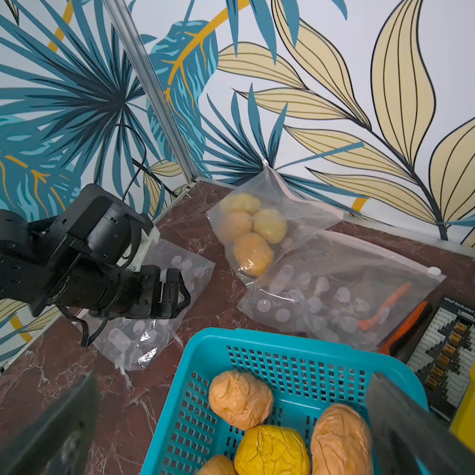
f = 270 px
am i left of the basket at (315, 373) Yes
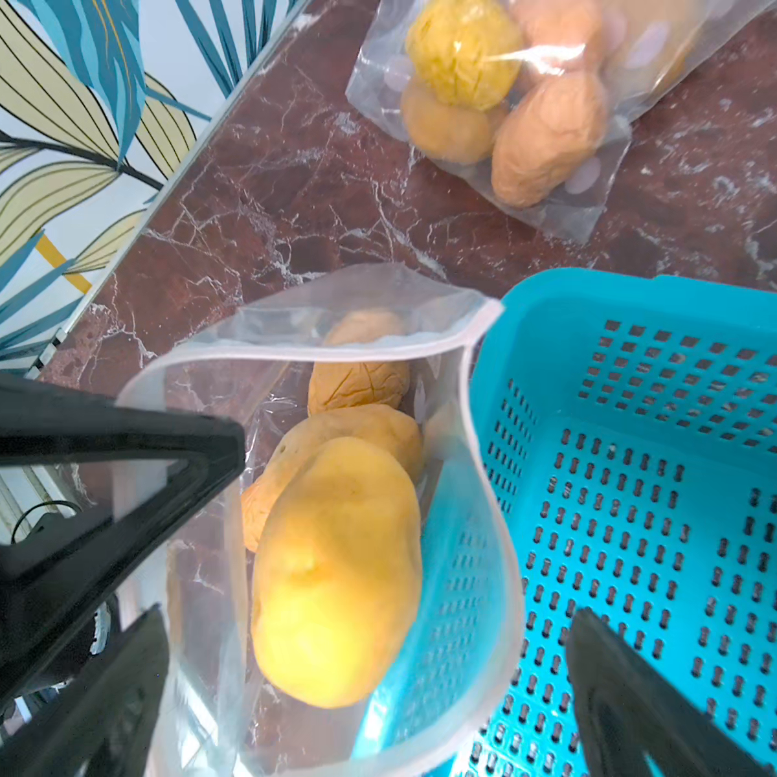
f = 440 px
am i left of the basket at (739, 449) Yes
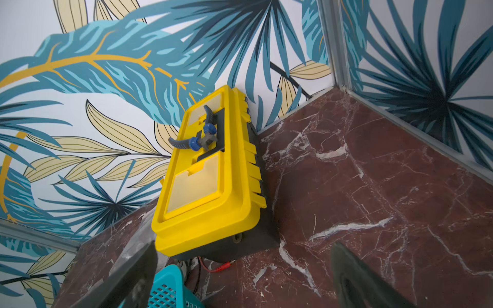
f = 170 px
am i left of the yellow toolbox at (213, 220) No
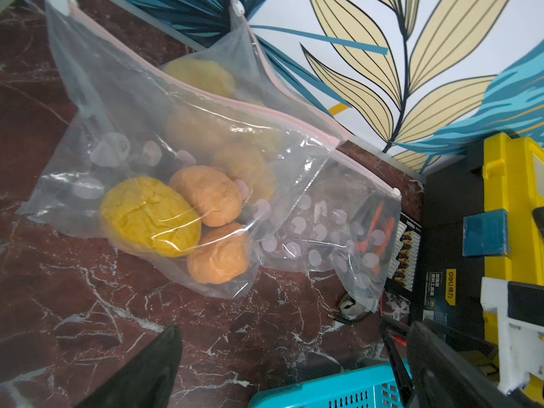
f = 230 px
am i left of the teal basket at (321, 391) Yes
